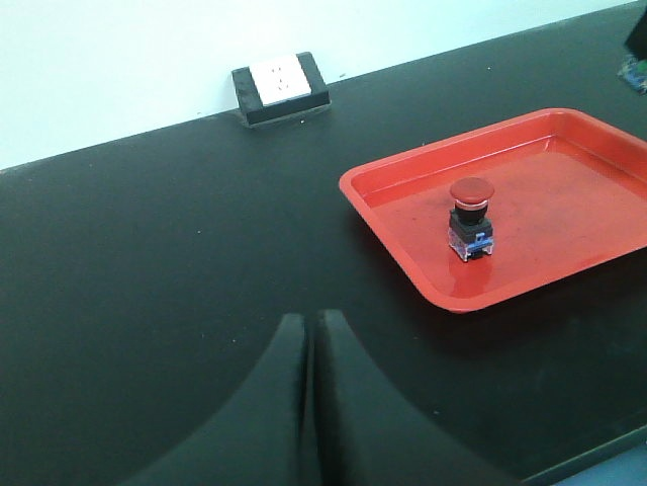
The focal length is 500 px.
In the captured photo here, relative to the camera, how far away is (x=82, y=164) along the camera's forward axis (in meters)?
0.806

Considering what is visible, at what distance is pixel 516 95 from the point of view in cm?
77.6

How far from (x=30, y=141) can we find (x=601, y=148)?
32.94 inches

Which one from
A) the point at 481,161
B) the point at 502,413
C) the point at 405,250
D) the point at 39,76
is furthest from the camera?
the point at 39,76

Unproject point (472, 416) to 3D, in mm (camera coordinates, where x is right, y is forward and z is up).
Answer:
(115, 364, -142)

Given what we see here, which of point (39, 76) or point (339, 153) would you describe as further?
point (39, 76)

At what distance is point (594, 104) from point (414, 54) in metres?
0.355

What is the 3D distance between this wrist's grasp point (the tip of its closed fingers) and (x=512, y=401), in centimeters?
30.6

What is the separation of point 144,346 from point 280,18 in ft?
1.992

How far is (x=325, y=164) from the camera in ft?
2.272

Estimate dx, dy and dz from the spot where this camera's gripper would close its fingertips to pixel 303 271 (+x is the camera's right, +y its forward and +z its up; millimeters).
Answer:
(-10, 396, -23)

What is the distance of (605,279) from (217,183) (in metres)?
0.472

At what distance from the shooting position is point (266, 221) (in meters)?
0.602

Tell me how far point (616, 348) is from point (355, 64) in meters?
0.685

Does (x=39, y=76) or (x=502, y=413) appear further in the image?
(x=39, y=76)

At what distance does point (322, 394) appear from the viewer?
0.101 metres

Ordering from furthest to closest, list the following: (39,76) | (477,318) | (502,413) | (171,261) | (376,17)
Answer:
(376,17), (39,76), (171,261), (477,318), (502,413)

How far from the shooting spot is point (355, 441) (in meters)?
0.068

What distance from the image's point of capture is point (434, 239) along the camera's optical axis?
1.714ft

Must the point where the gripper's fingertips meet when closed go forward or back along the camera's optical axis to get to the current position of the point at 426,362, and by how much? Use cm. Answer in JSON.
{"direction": "forward", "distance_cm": 28.5}

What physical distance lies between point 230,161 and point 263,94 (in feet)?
0.510

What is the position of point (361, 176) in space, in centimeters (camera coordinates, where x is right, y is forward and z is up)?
(5.8, 59.9, 5.2)

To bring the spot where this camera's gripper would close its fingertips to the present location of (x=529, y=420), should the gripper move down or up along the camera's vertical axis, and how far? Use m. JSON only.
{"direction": "down", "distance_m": 0.111}

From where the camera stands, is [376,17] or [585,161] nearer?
[585,161]

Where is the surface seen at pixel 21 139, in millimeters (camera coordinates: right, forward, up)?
(-473, 823, 131)

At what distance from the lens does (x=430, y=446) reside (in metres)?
0.067

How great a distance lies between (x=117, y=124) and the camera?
0.857m
